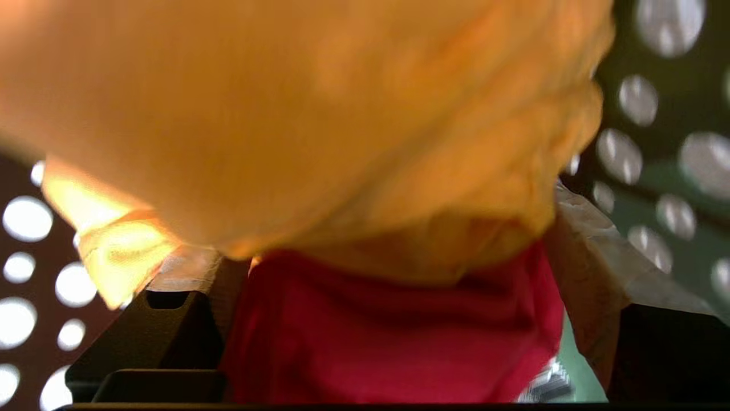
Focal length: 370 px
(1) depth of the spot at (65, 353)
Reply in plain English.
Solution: It's about 0.174 metres away.
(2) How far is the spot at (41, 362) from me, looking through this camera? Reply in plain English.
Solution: About 0.169 metres.
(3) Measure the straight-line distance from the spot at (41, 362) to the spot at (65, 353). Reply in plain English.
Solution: Straight line: 0.009 metres.
